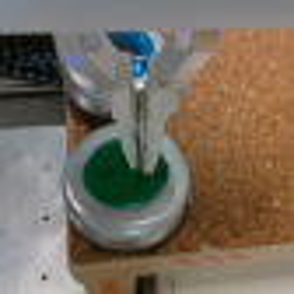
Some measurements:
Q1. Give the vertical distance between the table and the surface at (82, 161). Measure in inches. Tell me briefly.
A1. Its height is 1.5 in.

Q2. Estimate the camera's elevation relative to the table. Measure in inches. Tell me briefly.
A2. It's 8.2 in up.

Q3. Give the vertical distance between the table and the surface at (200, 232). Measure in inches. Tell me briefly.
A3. Its height is 0.0 in.

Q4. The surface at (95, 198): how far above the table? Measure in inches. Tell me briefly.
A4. Its height is 1.5 in.

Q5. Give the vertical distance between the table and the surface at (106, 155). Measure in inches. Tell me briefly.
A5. Its height is 1.6 in.

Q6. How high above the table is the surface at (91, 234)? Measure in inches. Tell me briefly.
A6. Its height is 0.9 in.

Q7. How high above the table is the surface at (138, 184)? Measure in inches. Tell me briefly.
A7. It's 1.6 in up.

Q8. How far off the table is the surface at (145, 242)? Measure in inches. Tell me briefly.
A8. It's 0.8 in up.

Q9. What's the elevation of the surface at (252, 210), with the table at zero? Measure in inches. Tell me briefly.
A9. It's 0.0 in up.

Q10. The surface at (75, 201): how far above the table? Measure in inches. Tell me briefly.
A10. Its height is 1.3 in.

